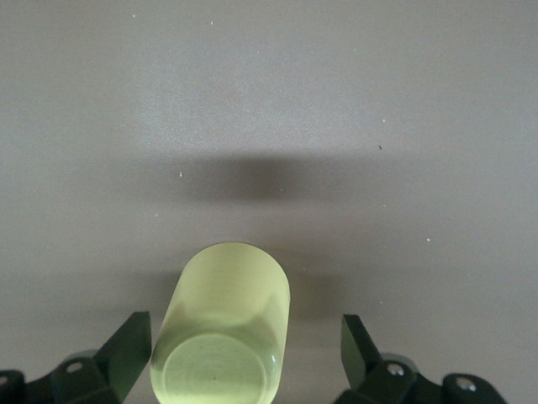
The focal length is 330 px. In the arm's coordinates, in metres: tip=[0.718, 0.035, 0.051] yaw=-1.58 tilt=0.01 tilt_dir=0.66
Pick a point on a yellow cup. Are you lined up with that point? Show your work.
Yellow cup: pixel (223, 332)
Spot straight below the gripper: (249, 321)
Gap right in the picture ≈ -0.008 m
Gap up in the picture ≈ 0.014 m, after correcting for the viewing angle (in raw pixels, the point is below the landing spot)
Picture right, in the arm's axes = (cos(yaw), sin(yaw)) = (cos(-1.58), sin(-1.58)) = (-0.009, -1.000)
Picture up, in the arm's axes = (-sin(yaw), cos(yaw)) = (1.000, -0.009)
Move = gap right × picture right + gap up × picture up = -0.008 × (-0.009, -1.000) + 0.014 × (1.000, -0.009) = (0.014, 0.008) m
Goal = tip + move = (0.718, 0.035) + (0.014, 0.008) = (0.732, 0.043) m
Length of the move = √(0.014² + 0.008²) = 0.016 m
Lined up (within 0.02 m)? 0.016 < 0.02, so yes
